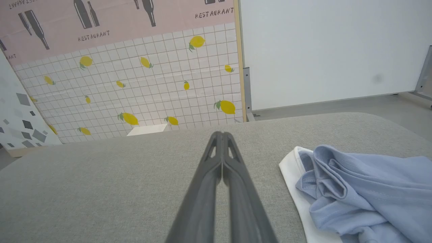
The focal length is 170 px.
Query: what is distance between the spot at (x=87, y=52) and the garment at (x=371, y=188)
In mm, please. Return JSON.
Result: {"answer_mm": 1095}
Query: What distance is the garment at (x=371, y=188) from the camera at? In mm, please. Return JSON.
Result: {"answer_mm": 170}
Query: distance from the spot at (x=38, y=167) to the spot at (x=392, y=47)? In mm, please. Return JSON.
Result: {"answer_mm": 1601}
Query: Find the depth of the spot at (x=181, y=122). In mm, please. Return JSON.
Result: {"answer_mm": 965}
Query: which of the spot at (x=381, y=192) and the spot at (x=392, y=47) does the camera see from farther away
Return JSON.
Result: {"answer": "spot at (x=392, y=47)"}
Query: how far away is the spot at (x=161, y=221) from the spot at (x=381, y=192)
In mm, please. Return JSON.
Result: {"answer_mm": 257}
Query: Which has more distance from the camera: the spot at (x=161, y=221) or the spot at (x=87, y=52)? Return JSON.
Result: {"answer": "spot at (x=87, y=52)"}
